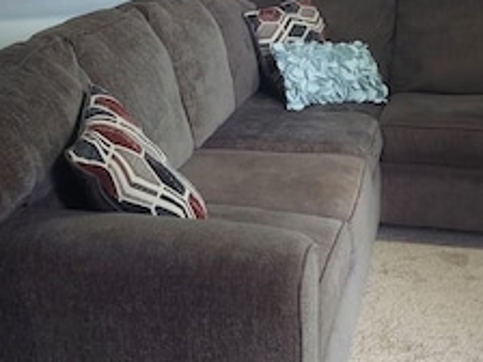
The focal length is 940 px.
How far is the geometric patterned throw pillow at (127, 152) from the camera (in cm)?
200.4
